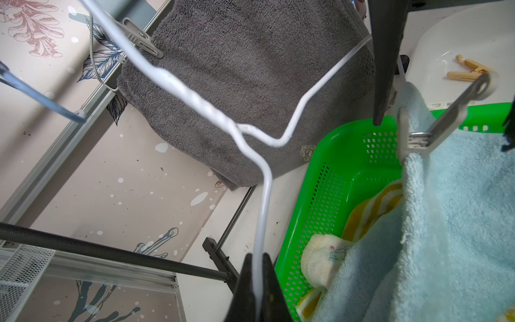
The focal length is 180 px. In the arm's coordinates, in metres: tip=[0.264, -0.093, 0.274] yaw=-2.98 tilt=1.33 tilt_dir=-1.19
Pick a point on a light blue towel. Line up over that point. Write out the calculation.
Light blue towel: at (430, 266)
Spot straight below the gripper: (357, 299)
Offset right in the picture ≈ 0.067 m
Offset up in the picture ≈ 0.002 m
Picture right, in the arm's axes = (cos(yaw), sin(yaw)) = (cos(-2.98), sin(-2.98)) = (-0.987, -0.161)
Picture up, in the arm's axes = (-sin(yaw), cos(yaw)) = (0.161, -0.987)
Move = offset right × picture right + offset up × picture up = 0.067 × (-0.987, -0.161) + 0.002 × (0.161, -0.987) = (-0.066, -0.013) m
New position = tip + move = (0.264, -0.093) + (-0.066, -0.013) = (0.198, -0.106) m
Distance to move = √((-0.066)² + (-0.013)²) = 0.067 m
Lined up to begin with (within 0.02 m)? 0.067 ≥ 0.02, so no
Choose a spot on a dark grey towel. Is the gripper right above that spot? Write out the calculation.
Dark grey towel: at (249, 52)
Spot straight below the gripper: (357, 299)
Offset right in the picture ≈ -0.006 m
Offset up in the picture ≈ 0.296 m
Picture right, in the arm's axes = (cos(yaw), sin(yaw)) = (cos(-2.98), sin(-2.98)) = (-0.987, -0.161)
Picture up, in the arm's axes = (-sin(yaw), cos(yaw)) = (0.161, -0.987)
Move = offset right × picture right + offset up × picture up = -0.006 × (-0.987, -0.161) + 0.296 × (0.161, -0.987) = (0.054, -0.291) m
New position = tip + move = (0.264, -0.093) + (0.054, -0.291) = (0.318, -0.384) m
Distance to move = √(0.054² + (-0.291)²) = 0.296 m
Lined up (within 0.02 m)? 0.296 ≥ 0.02, so no
